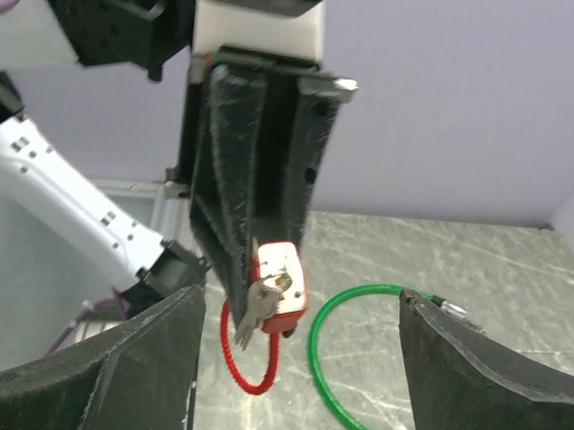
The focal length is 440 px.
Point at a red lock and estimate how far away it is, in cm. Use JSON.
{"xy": [279, 271], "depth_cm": 18.7}
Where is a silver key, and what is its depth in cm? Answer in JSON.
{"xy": [264, 295], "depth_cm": 18.3}
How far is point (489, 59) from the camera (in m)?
0.661
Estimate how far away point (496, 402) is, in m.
0.067
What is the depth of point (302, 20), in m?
0.198
